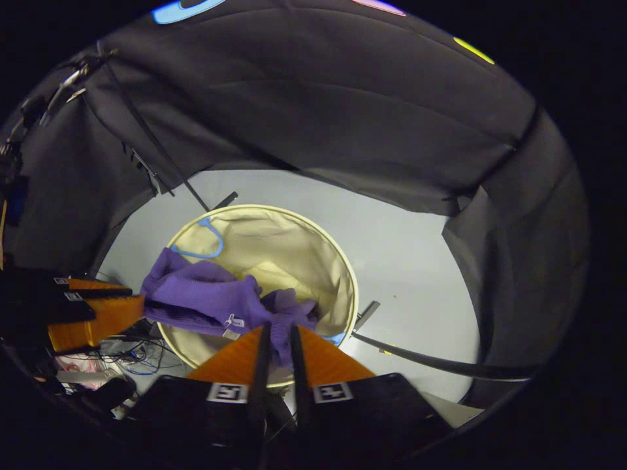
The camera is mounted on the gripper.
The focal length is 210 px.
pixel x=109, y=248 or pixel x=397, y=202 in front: pixel x=397, y=202
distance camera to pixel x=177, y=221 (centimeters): 101.3
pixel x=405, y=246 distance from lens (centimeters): 73.6
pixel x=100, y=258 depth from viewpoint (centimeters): 92.9
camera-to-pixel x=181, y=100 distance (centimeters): 55.5
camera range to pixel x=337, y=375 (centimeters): 8.3
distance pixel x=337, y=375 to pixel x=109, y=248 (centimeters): 175.9
